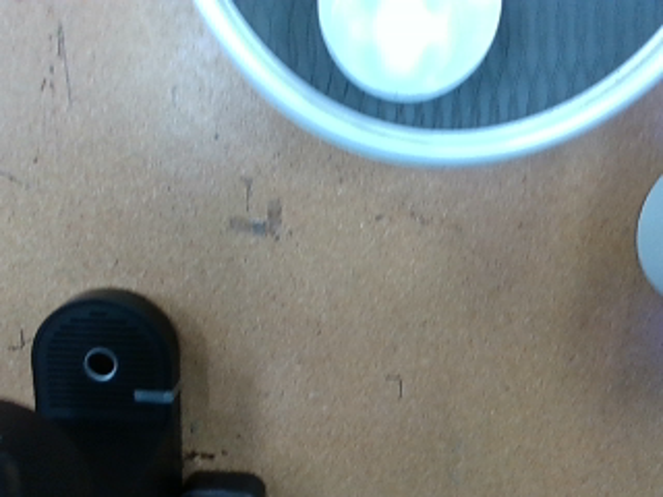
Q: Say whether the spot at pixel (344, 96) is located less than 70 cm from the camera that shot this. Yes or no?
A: yes
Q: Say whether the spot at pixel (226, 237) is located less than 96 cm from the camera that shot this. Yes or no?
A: yes
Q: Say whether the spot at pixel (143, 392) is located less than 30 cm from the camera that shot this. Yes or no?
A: no
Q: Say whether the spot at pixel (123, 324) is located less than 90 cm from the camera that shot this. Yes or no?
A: yes
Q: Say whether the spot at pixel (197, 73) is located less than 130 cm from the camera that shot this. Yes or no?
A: yes
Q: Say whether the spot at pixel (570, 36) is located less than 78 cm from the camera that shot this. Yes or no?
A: yes
